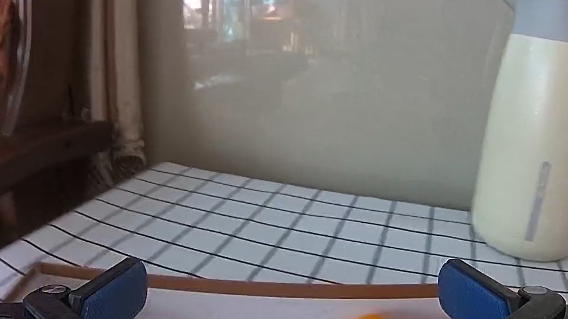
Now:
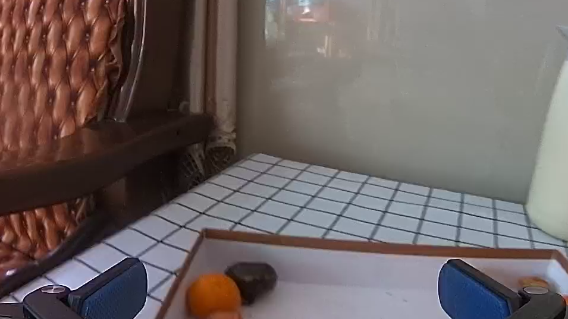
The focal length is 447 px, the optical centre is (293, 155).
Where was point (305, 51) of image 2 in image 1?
[211, 44]
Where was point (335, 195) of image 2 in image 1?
[237, 209]
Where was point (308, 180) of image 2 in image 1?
[210, 192]
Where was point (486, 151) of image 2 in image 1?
[423, 149]
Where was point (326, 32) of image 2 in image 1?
[232, 21]
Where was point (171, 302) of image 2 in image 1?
out of view
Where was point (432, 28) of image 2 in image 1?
[351, 7]
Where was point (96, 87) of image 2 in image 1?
out of view
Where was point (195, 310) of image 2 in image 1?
out of view
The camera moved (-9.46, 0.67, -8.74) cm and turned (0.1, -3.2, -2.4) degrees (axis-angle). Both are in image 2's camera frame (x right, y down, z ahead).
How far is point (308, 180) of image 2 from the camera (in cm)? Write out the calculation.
In image 1: (210, 192)
Lens distortion: small
With the camera's turn undone = (210, 192) rotated by (-0.1, 3.2, 2.4) degrees = (234, 189)
Disparity in x = 234 - 308 = -74 px
Pixels from centre = 234 - 293 = -59 px
Depth = (focal length × move right - pixels from centre × move ahead) / disparity = (447 × (-9.46) - (-59) × (-8.74)) / (-74) = (-4228.62 - 515.66) / (-74) = -4744.28 / (-74) = 64.1 cm
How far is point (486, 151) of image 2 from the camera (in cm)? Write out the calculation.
In image 1: (423, 149)
Lens distortion: too large to triangulate
Depth ≈ 62.2 cm
